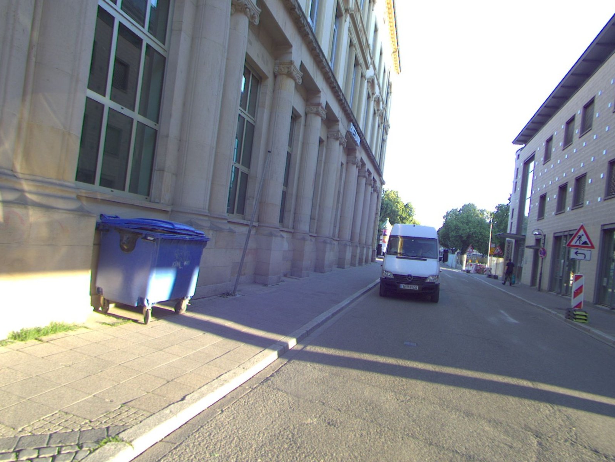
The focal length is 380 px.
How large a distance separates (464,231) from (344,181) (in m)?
56.8

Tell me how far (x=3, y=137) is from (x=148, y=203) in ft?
8.46

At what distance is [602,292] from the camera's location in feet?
49.3

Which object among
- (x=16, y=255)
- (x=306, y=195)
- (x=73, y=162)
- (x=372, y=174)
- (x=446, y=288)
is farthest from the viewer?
(x=372, y=174)

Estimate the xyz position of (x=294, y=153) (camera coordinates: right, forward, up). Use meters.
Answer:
(-0.42, 13.36, 2.61)

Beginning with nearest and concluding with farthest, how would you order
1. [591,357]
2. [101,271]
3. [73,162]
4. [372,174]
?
[73,162] < [101,271] < [591,357] < [372,174]

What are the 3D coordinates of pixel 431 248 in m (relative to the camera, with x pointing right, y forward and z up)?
(4.41, 13.24, -0.61)

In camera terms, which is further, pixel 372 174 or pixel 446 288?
pixel 372 174

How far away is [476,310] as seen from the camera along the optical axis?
1081 centimetres

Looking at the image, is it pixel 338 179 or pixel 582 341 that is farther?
pixel 338 179

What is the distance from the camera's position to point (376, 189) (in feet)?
96.4

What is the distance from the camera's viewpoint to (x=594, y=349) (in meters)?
7.52

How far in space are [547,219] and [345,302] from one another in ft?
62.2

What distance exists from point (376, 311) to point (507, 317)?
4078mm

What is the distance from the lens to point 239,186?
10.2 metres

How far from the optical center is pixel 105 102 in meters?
5.85

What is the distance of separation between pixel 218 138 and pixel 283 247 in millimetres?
4294

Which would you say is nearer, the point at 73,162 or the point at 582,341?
the point at 73,162

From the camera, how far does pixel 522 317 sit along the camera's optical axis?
10799 millimetres

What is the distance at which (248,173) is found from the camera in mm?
10406

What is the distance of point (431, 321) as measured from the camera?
844cm

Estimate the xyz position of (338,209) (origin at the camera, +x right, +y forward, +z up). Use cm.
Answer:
(166, 2017, 109)

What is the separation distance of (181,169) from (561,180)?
71.4 ft
